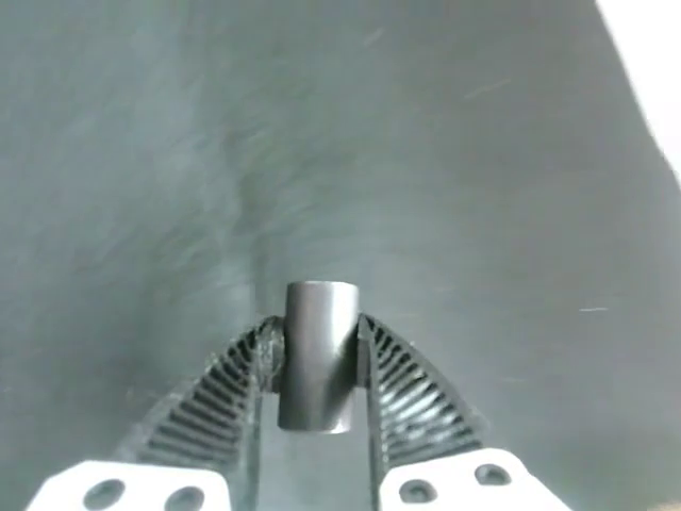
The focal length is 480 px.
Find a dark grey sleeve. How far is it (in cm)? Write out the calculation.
Location: (315, 351)
Edges: (315, 431), (325, 281)
Size in the image = √((325 - 315)² + (431 - 281)²) = 150 px
True size ≈ 3.7 cm
Depth = focal length · true size / size in the image = 480 · 3.7 / 150 = 11.8 cm
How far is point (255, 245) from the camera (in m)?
0.207
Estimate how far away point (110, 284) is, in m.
0.177
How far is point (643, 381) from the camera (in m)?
0.300
